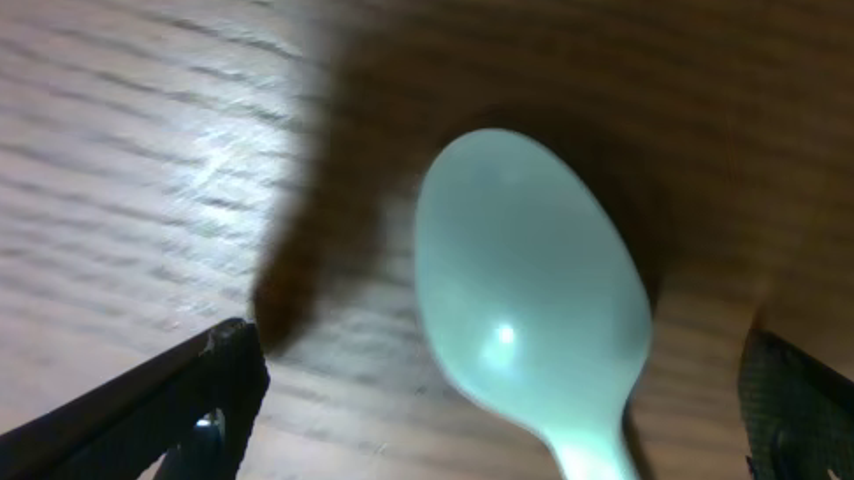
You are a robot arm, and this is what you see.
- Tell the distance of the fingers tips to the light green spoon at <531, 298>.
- Approximately 1.8 cm.
